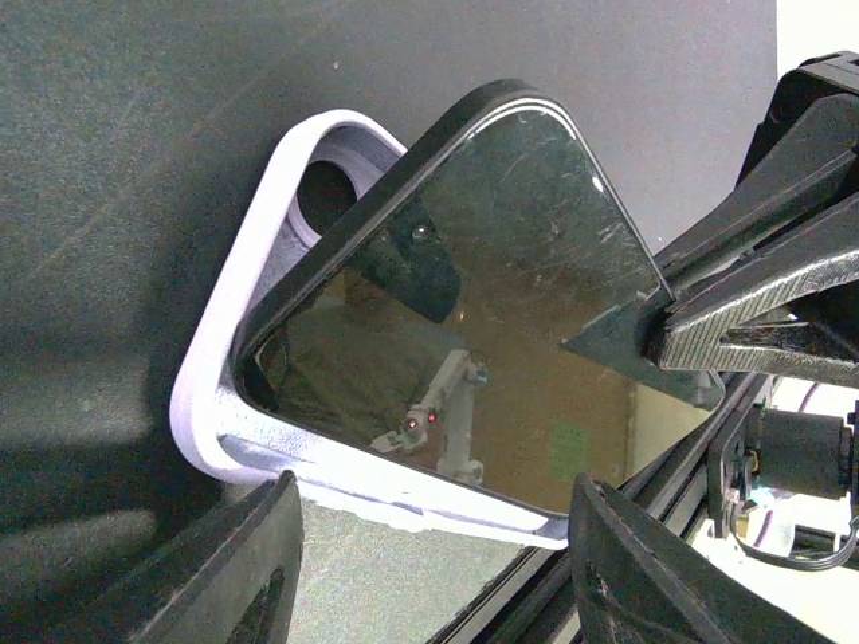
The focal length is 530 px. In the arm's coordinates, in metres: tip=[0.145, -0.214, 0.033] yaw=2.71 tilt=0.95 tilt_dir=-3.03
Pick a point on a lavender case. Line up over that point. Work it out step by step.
Lavender case: pixel (222, 391)
Spot straight below the gripper: (346, 481)
Offset right in the picture: about -0.028 m
Offset up in the picture: about 0.021 m
Picture right, in the arm's axes = (cos(yaw), sin(yaw)) = (cos(2.71), sin(2.71)) = (-0.908, 0.418)
Picture up, in the arm's axes = (-sin(yaw), cos(yaw)) = (-0.418, -0.908)
Move = offset right * picture right + offset up * picture up = -0.028 * (-0.908, 0.418) + 0.021 * (-0.418, -0.908) = (0.017, -0.031) m
Target = tip + move = (0.145, -0.214) + (0.017, -0.031) = (0.162, -0.245) m
Distance to move = sqrt(0.017^2 + (-0.031)^2) = 0.035 m
Lined up to begin with (within 0.02 m)? 0.035 >= 0.02, so no
